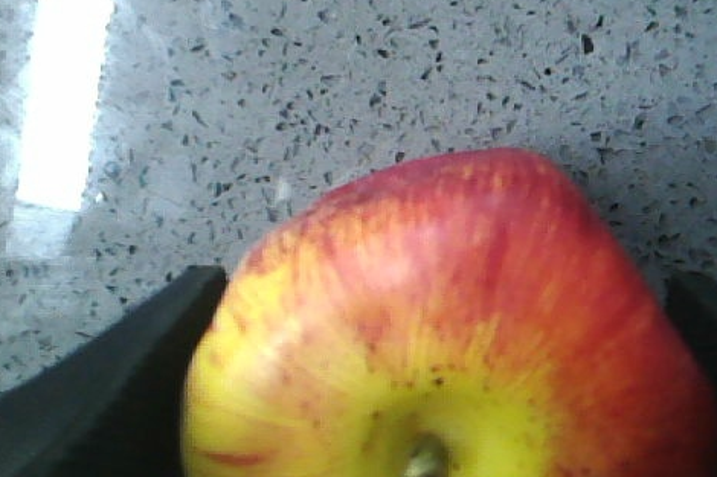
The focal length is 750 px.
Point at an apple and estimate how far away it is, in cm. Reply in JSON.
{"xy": [441, 349], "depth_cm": 8.2}
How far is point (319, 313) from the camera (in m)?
0.083
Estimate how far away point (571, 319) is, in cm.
8.2
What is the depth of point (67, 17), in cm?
15.7
